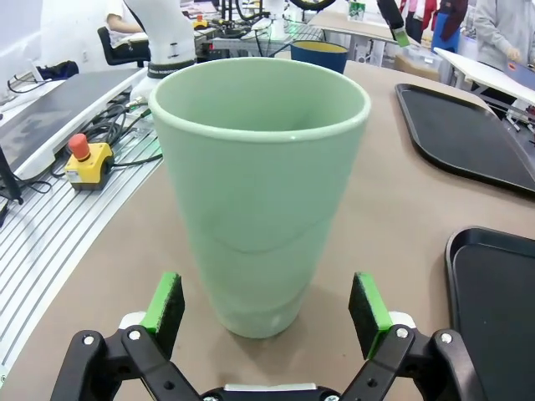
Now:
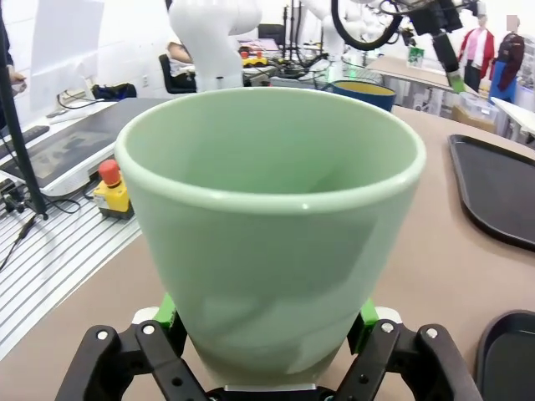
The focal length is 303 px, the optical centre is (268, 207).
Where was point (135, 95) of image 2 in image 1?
[77, 72]
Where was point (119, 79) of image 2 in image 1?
[59, 58]
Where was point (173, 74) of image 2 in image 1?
[113, 46]
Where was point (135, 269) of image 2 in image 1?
[138, 225]
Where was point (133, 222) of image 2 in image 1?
[107, 191]
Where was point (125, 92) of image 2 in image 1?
[67, 70]
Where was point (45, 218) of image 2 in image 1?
[20, 202]
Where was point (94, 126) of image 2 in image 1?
[48, 106]
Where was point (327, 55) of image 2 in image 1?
[268, 14]
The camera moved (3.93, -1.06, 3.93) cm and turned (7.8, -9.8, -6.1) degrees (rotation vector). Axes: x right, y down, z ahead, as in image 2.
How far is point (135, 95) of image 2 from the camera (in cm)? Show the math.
In image 1: (77, 72)
Lens distortion: too large to triangulate
Depth by eye ~ 234.0 cm
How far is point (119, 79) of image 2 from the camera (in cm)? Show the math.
In image 1: (59, 58)
Lens distortion: too large to triangulate
Depth by eye ~ 246.1 cm
